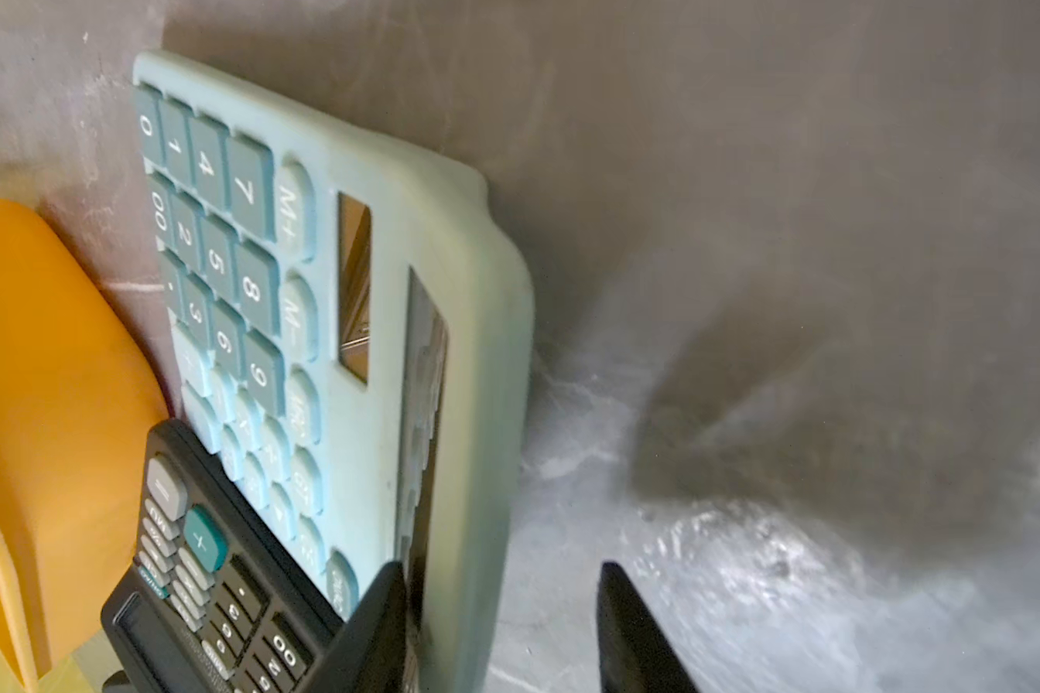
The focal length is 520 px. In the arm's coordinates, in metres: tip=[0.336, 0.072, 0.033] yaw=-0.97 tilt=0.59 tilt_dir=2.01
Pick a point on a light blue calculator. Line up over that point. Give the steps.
Light blue calculator: pixel (351, 298)
Going straight down, the gripper lands at: (495, 590)
Gap right in the image ≈ -0.037 m
Gap up in the image ≈ 0.043 m
Image right, in the arm's axes = (cos(yaw), sin(yaw)) = (cos(-0.97), sin(-0.97)) = (0.565, -0.825)
Image up, in the arm's axes = (-sin(yaw), cos(yaw)) = (0.825, 0.565)
Move = gap right × image right + gap up × image up = -0.037 × (0.565, -0.825) + 0.043 × (0.825, 0.565) = (0.015, 0.055) m
Target = tip + move = (0.336, 0.072) + (0.015, 0.055) = (0.351, 0.127) m
Length of the move = √(0.015² + 0.055²) = 0.057 m
Lined up already (within 0.02 m)? 0.057 ≥ 0.02, so no
